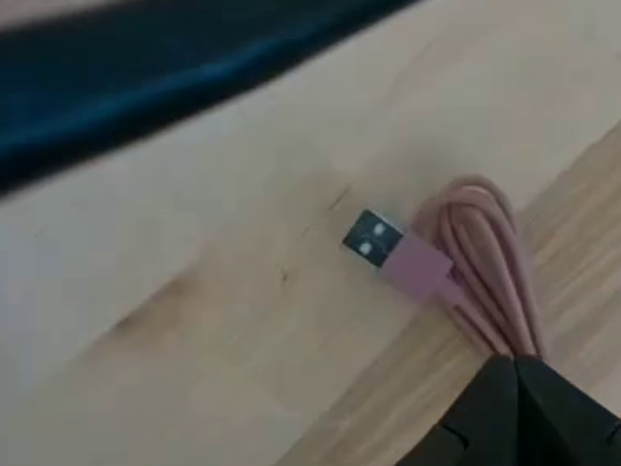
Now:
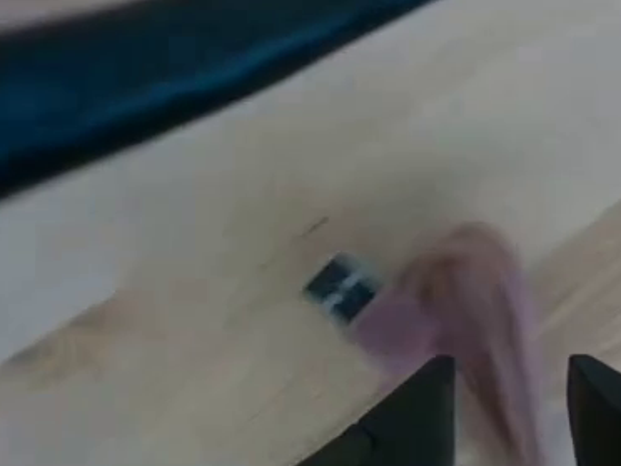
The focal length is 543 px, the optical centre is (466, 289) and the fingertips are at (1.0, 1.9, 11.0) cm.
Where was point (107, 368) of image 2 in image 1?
[192, 328]
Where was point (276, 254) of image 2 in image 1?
[315, 217]
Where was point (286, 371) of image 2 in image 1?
[337, 313]
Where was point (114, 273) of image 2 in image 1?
[188, 247]
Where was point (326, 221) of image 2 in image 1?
[350, 188]
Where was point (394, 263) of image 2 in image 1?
[409, 213]
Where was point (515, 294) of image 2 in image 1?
[510, 231]
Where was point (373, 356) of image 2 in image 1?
[404, 293]
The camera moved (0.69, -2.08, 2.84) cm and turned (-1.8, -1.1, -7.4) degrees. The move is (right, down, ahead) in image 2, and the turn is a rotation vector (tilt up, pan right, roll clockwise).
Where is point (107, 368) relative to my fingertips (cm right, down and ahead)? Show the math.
In image 1: (192, 328)
Lens distortion: small
Without the rotation = (192, 328) rotated by (1.8, 1.1, 7.4) degrees = (204, 276)
Parallax in x = 204 - 107 = 97 px
Pixels from centre = 204 - 466 = -262 px
Depth = (focal length * move right - pixels from centre * move ahead) / parallax = (543 * 0.69 - (-262) * 2.84) / 97 = (374.67 - (-744.08)) / 97 = 1118.75 / 97 = 11.5 cm
Right of the camera = (x - centre x) * depth / focal length = (107 - 466) * 11.5 / 543 = -7.6 cm
Down from the camera = (y - centre y) * depth / focal length = (368 - 289) * 11.5 / 543 = 1.7 cm
Offset = (right, down, depth) - fingertips = (-7.6, 1.7, 11.5) - (1.0, 1.9, 11.0) = (-8.6, -0.2, 0.5) cm
Between the fingers? no
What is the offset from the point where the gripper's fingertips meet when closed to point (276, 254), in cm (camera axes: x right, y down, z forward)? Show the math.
In image 1: (315, 217)
Lens distortion: small
Without the rotation = (315, 217) rotated by (1.8, 1.1, 7.4) degrees = (337, 182)
Parallax in y = 182 - 254 = -72 px
Pixels from centre = 182 - 289 = -107 px
Depth = (focal length * move down - pixels from centre * move ahead) / parallax = (543 * (-2.08) - (-107) * 2.84) / (-72) = (-1129.44 - (-303.88)) / (-72) = -825.56 / (-72) = 11.5 cm
Right of the camera = (x - centre x) * depth / focal length = (276 - 466) * 11.5 / 543 = -4.0 cm
Down from the camera = (y - centre y) * depth / focal length = (254 - 289) * 11.5 / 543 = -0.7 cm
Offset = (right, down, depth) - fingertips = (-4.0, -0.7, 11.5) - (1.0, 1.9, 11.0) = (-5.0, -2.6, 0.5) cm
Between the fingers? no
